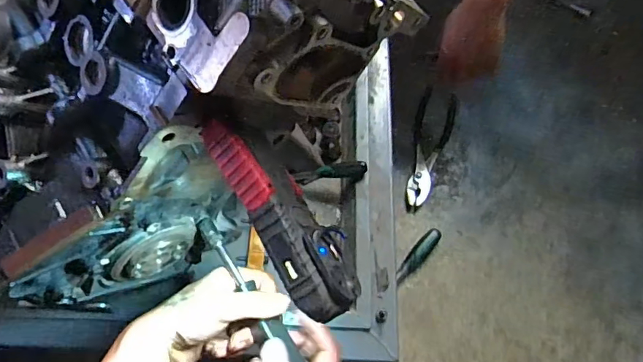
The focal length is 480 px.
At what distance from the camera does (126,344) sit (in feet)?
1.269

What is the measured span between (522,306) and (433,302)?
0.456ft

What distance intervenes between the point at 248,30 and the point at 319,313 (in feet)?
0.579

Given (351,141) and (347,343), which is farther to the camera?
(351,141)

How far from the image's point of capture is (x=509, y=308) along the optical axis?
754 millimetres

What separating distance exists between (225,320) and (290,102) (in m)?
0.191

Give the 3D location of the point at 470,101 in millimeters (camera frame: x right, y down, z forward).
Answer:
(271, -145, 877)

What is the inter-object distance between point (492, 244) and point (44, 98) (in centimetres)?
67.1

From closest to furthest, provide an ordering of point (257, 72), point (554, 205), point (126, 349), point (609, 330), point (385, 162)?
point (257, 72)
point (126, 349)
point (385, 162)
point (609, 330)
point (554, 205)

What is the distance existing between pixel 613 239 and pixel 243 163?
29.99 inches

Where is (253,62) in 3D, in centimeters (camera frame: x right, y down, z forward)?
(-4.3, -7.5, 30.4)

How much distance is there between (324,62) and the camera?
372 mm

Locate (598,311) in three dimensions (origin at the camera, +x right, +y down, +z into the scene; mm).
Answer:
(441, 208, 765)

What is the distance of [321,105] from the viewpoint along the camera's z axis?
15.43 inches

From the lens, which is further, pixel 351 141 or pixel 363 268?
pixel 351 141

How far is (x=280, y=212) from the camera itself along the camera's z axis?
0.315 meters

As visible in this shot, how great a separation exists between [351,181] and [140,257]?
12.51 inches

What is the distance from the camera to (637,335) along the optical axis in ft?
2.378

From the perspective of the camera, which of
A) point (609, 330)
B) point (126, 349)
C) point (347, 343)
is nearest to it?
point (126, 349)

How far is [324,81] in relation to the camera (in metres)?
0.379

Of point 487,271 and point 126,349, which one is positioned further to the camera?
point 487,271

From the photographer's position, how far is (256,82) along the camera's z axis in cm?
31.2

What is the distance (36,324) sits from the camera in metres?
0.592
